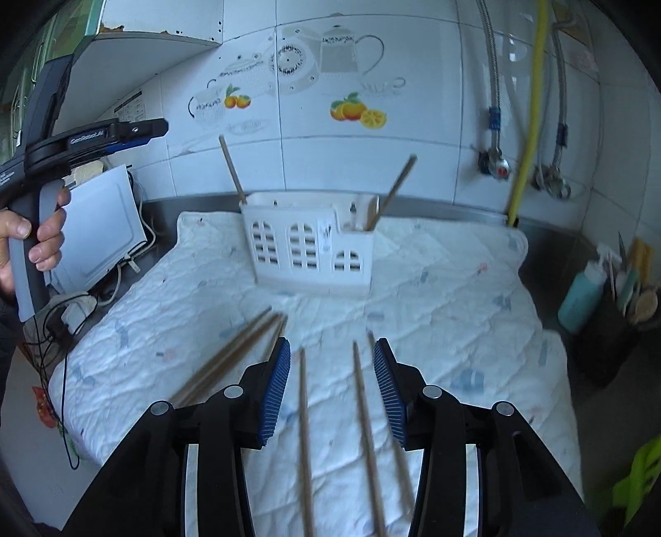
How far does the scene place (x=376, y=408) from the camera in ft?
0.775

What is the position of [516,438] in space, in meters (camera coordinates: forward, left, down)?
(0.049, -0.056, 0.047)

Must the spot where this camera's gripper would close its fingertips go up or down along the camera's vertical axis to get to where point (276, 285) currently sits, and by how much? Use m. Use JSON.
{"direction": "up", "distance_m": 0.029}

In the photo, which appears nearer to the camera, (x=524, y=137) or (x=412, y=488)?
(x=412, y=488)

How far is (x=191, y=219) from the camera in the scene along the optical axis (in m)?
0.544

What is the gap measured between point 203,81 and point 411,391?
0.632 m

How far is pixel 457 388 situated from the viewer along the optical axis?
242mm

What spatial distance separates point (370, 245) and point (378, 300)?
0.289ft

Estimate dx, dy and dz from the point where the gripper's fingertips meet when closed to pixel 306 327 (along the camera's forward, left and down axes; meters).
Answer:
(0.208, 0.032, 0.025)

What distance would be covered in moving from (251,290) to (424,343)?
278 millimetres

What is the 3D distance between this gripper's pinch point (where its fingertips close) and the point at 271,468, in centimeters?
15.8

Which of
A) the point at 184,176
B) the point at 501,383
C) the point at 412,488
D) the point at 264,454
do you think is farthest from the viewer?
the point at 184,176

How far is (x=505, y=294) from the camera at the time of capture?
0.369m

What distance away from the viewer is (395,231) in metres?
0.448

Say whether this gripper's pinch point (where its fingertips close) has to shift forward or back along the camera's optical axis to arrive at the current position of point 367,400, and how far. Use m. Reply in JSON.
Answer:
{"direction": "forward", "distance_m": 0.116}

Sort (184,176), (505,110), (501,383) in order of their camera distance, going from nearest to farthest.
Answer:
1. (501,383)
2. (505,110)
3. (184,176)

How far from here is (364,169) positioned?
0.431m

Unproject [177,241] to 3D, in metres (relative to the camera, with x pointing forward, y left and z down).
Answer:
(0.577, 0.397, -0.103)

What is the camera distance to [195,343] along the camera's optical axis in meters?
0.311

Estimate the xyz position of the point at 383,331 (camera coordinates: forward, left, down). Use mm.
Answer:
(326, -71, 66)

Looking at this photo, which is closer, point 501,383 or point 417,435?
point 417,435

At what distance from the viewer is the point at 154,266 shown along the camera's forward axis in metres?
0.493

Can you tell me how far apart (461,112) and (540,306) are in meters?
0.370

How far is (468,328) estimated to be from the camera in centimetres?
31.6

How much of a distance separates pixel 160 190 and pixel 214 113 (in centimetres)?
29.5

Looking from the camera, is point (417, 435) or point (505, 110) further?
point (505, 110)

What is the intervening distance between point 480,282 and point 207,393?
0.457m
